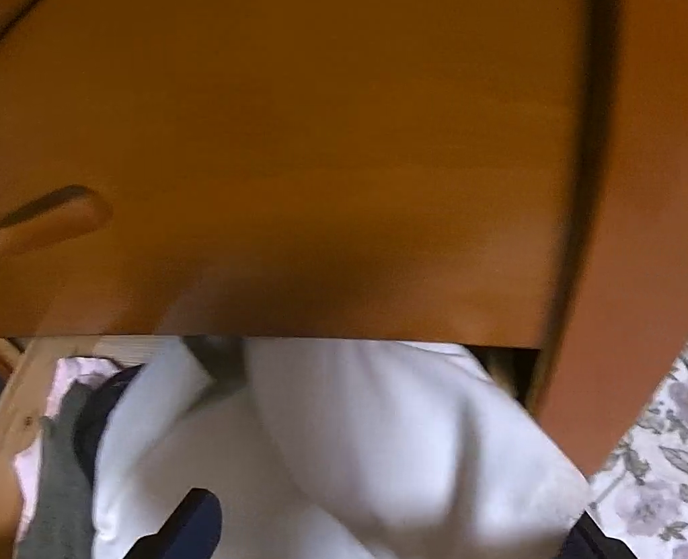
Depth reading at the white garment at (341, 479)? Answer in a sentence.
The white garment at (341, 479) is at a depth of 12.3 centimeters.
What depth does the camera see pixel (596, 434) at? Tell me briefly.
Pixel (596, 434) has a depth from the camera of 14.1 centimeters.
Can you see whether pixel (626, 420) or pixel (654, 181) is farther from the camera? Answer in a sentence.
Checking pixel (626, 420) against pixel (654, 181), the farther from the camera turns out to be pixel (626, 420).
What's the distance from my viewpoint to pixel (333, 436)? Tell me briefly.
The camera depth at pixel (333, 436) is 12.9 centimeters.
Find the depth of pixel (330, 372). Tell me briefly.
Pixel (330, 372) is at a depth of 14.1 centimeters.
